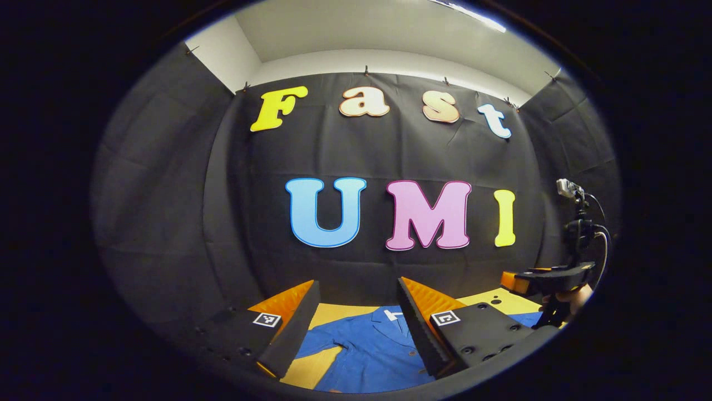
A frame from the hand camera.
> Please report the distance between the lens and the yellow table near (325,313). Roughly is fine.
approximately 0.61 meters
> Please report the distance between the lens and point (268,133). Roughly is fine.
approximately 0.76 meters
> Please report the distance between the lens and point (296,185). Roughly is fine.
approximately 0.73 meters
